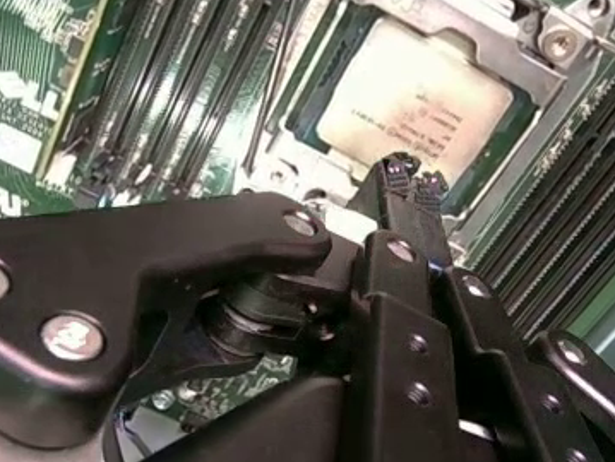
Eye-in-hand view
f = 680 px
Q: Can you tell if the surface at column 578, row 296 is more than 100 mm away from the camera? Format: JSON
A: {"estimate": true}
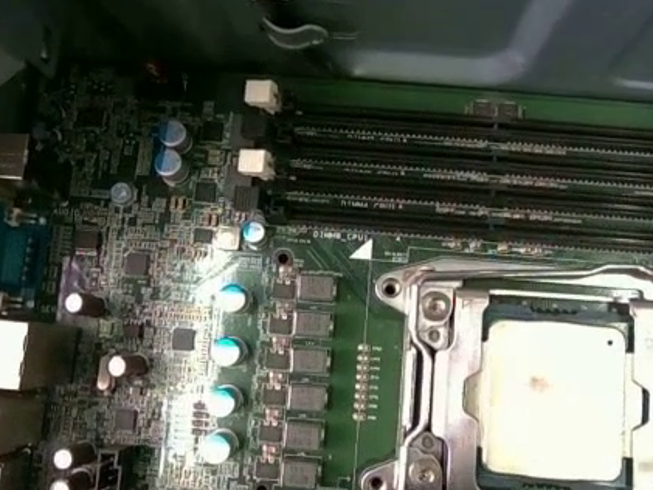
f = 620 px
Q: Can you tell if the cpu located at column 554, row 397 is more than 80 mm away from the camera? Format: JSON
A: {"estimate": true}
